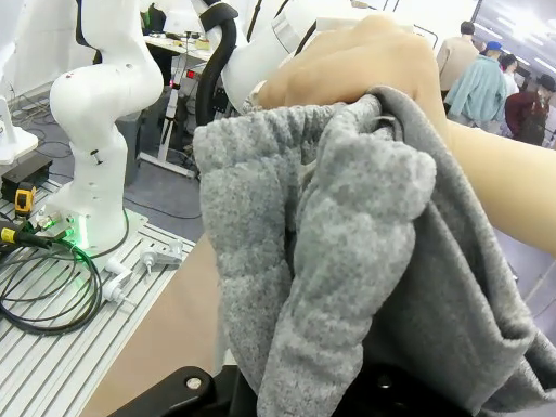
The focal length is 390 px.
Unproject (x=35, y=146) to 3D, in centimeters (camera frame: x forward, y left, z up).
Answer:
(94.7, 68.3, 17.4)

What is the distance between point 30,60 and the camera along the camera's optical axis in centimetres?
276.1

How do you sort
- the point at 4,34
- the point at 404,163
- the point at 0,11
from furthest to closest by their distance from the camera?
the point at 4,34
the point at 0,11
the point at 404,163

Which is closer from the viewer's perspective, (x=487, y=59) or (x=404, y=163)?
(x=404, y=163)

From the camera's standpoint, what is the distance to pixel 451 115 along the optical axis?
3568 millimetres

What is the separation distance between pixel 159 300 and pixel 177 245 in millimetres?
319

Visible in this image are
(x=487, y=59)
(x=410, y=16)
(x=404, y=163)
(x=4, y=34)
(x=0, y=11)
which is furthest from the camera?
(x=410, y=16)

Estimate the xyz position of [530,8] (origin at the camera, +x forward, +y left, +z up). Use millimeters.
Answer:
(3785, -3196, 2575)

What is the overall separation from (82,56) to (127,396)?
3.670 meters

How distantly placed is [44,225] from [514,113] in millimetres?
4044

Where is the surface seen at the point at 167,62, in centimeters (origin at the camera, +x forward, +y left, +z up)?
(250.0, 76.4, 100.4)

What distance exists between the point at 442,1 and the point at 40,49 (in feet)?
13.857

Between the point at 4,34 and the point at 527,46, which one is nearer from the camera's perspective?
the point at 4,34

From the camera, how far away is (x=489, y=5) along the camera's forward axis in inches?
160.02

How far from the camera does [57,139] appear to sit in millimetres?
2647

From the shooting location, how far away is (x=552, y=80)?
314.0cm

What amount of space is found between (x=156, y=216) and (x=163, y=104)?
81.6cm

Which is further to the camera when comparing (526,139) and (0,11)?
(526,139)

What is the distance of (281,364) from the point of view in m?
0.072

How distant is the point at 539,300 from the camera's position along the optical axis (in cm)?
263.5

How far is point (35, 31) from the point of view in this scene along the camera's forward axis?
265.0 centimetres

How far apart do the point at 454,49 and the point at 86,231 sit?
13.344 ft

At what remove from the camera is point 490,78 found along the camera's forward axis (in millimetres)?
3286
